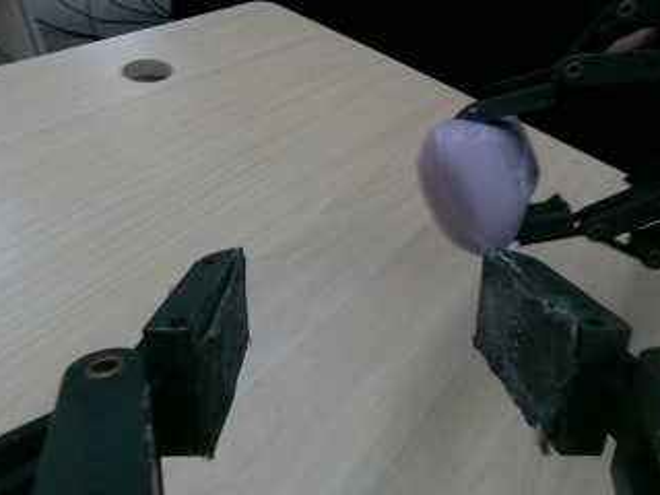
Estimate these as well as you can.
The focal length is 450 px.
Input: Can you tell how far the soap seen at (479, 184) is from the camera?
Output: 151 millimeters
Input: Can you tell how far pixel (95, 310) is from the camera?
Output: 268 millimeters
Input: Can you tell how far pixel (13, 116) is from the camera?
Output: 386 millimeters
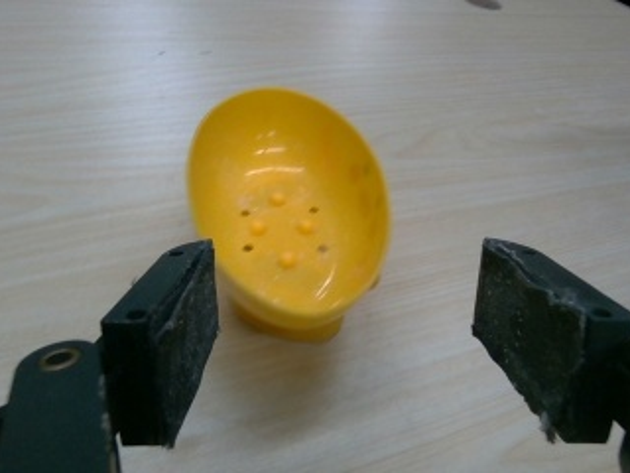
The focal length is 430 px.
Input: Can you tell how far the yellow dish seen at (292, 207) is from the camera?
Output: 195 millimeters
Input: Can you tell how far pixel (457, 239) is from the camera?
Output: 237 millimeters
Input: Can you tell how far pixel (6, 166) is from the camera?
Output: 226 millimeters
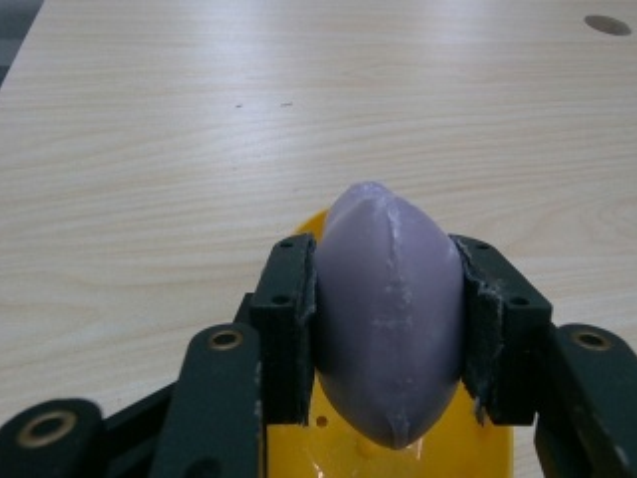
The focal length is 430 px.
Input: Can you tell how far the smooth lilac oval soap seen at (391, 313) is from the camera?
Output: 76 millimeters
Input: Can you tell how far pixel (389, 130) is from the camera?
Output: 301 millimeters
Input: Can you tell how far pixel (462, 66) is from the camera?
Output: 368 millimeters
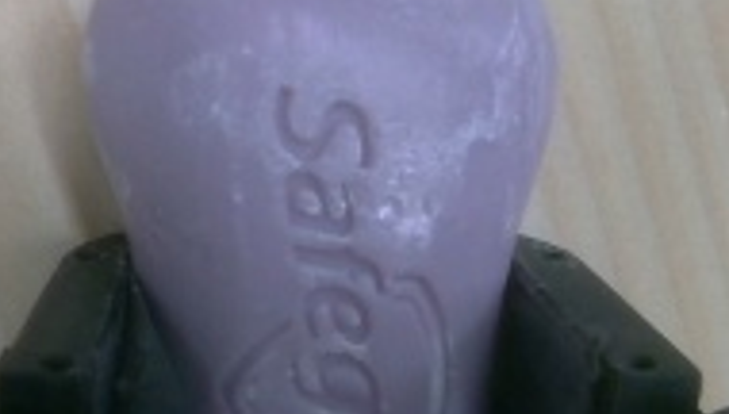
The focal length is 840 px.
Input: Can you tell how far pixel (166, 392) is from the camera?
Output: 78 millimeters
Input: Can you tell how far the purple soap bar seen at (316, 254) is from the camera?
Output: 74 millimeters
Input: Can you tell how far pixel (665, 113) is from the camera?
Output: 142 millimeters
